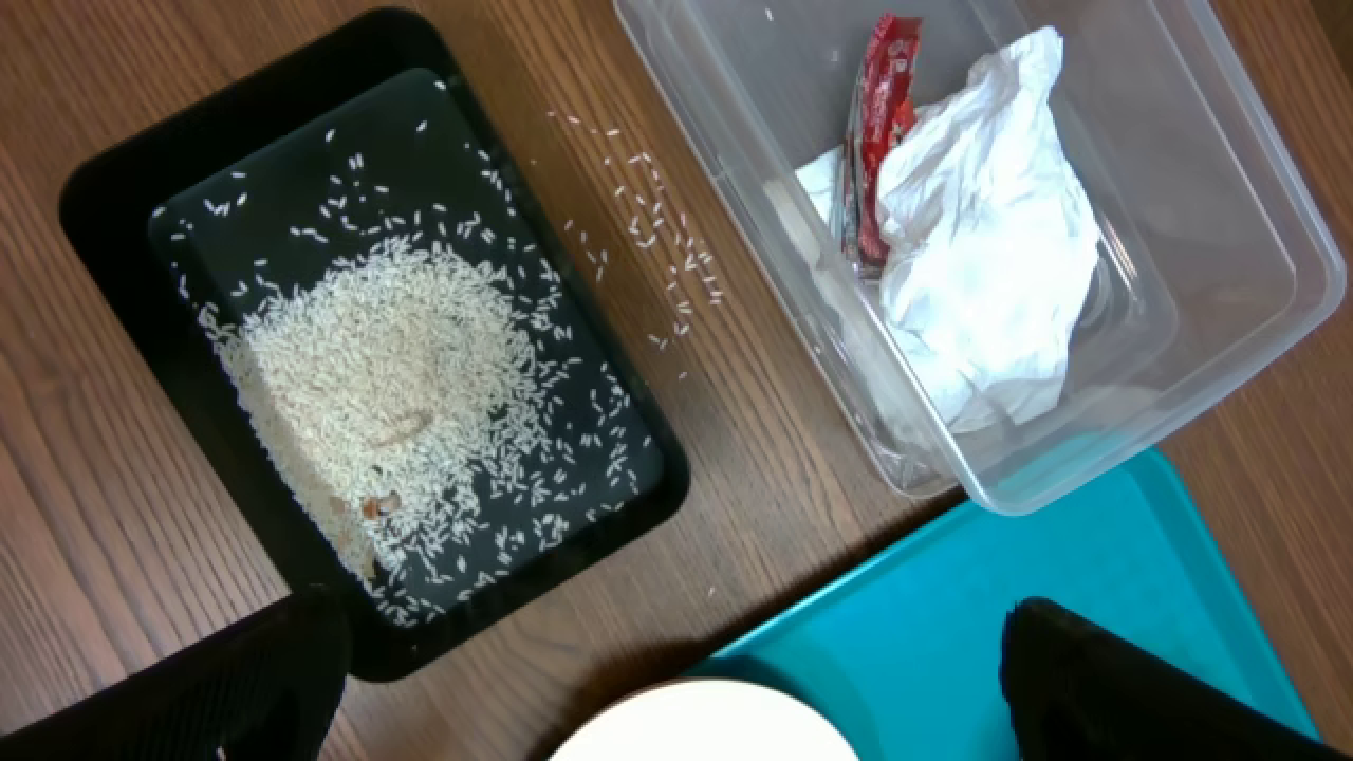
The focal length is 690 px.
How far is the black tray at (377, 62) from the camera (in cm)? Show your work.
Real size ≈ 27.6 cm
Edge pixels: (226, 90), (528, 599)
Size in pixels = √((528 - 226)² + (599 - 90)²) = 592 px
Depth = focal length · real size / size in pixels = 690 · 27.6 / 592 = 32.2 cm
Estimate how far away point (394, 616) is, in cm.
34.8
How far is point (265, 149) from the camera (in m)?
0.340
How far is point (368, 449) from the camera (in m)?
0.345
